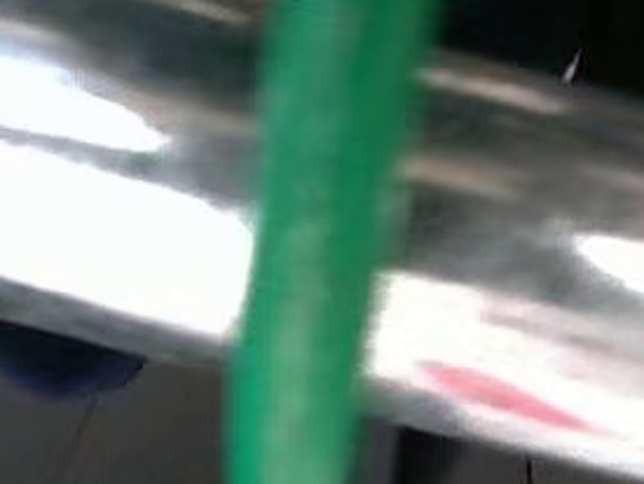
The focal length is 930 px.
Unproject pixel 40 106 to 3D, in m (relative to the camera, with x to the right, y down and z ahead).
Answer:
(-0.021, -0.010, 0.069)

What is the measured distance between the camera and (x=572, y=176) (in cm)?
7.0

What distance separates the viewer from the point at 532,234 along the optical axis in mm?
70

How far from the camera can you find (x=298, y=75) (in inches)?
2.41

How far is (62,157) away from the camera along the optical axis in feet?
0.229

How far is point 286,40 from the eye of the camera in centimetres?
6.3

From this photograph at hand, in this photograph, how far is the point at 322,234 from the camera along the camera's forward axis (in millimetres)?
63

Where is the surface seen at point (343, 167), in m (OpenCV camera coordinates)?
(0.001, -0.005, 0.062)

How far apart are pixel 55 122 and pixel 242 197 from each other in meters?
0.015

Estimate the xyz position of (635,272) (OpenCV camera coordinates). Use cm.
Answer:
(2.4, 0.2, 7.1)

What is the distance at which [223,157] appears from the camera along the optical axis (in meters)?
0.069

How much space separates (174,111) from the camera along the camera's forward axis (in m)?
0.069

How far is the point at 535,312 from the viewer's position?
0.244 ft
